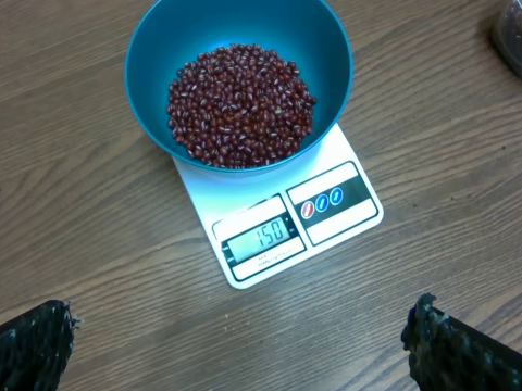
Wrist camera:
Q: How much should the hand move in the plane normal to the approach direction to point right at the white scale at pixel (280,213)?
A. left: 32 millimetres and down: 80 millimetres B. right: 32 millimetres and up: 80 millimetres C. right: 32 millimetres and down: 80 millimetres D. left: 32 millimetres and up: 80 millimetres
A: C. right: 32 millimetres and down: 80 millimetres
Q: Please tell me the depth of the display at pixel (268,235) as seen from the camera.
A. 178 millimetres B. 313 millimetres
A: B. 313 millimetres
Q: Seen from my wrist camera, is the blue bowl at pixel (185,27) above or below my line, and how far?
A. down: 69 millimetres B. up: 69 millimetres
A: B. up: 69 millimetres
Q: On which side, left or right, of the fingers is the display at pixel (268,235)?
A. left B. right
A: B. right
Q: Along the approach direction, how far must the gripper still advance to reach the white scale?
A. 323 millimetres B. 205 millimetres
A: B. 205 millimetres
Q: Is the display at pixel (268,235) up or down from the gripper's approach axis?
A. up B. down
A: B. down
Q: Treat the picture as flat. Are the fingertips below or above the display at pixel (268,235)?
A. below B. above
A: A. below
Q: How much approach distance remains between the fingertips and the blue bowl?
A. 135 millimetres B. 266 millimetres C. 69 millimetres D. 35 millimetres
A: B. 266 millimetres
